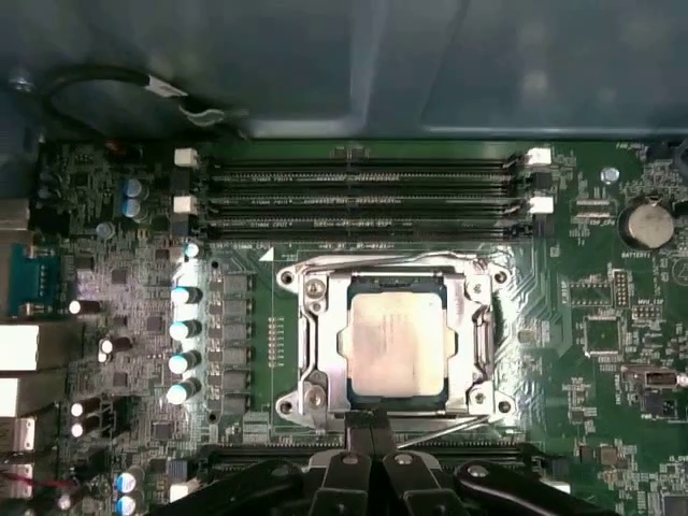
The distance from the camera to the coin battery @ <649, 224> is 19 cm.
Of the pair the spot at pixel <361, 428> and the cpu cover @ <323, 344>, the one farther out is the cpu cover @ <323, 344>.
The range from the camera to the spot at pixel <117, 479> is 18 cm.
